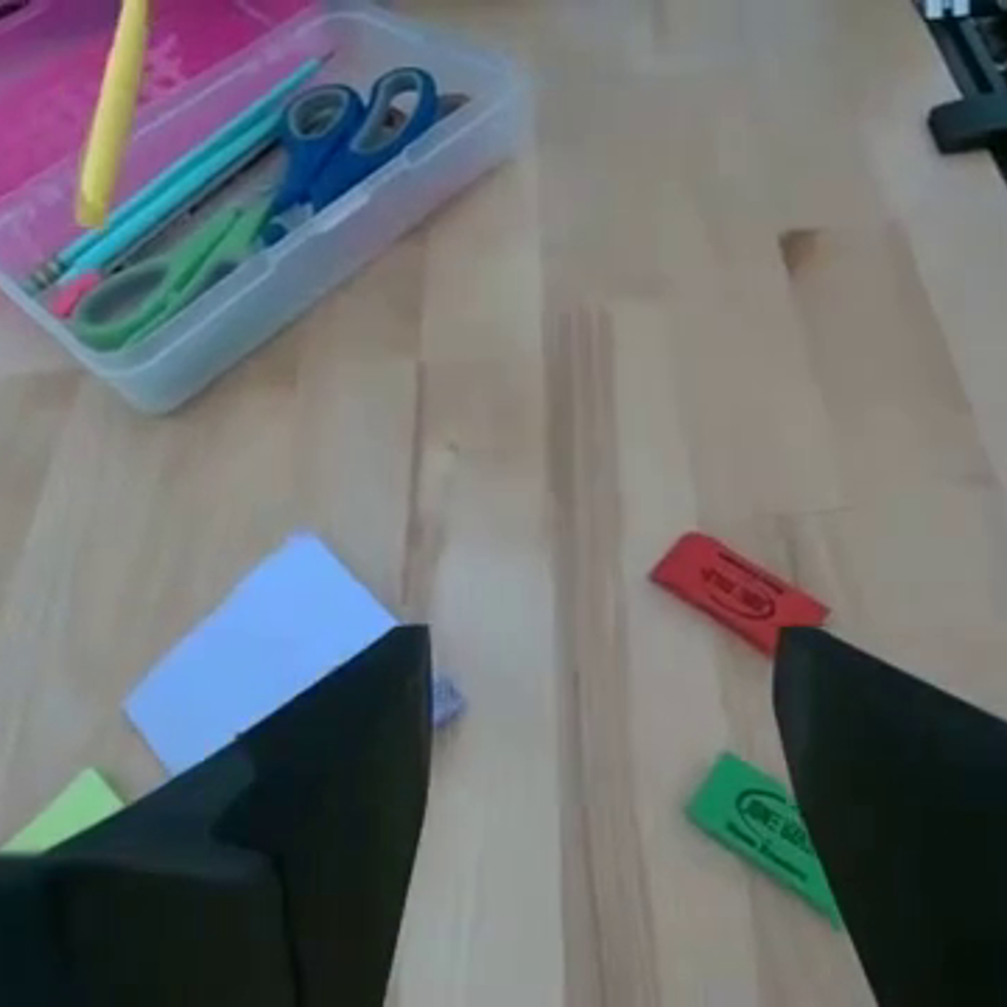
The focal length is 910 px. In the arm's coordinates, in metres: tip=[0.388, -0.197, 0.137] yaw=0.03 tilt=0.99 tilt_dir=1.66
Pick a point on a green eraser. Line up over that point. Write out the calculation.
Green eraser: pixel (745, 809)
Where the gripper would land: (622, 928)
Gap right in the image ≈ 0.033 m
Gap up in the image ≈ 0.027 m
Image right, in the arm's axes = (cos(yaw), sin(yaw)) = (cos(0.03), sin(0.03)) = (1.000, 0.030)
Image up, in the arm's axes = (-sin(yaw), cos(yaw)) = (-0.030, 1.000)
Move = gap right × image right + gap up × image up = 0.033 × (1.000, 0.030) + 0.027 × (-0.030, 1.000) = (0.032, 0.028) m
New position = tip + move = (0.388, -0.197) + (0.032, 0.028) = (0.420, -0.169) m
Distance to move = √(0.032² + 0.028²) = 0.043 m
Lined up already (within 0.02 m)? 0.043 ≥ 0.02, so no
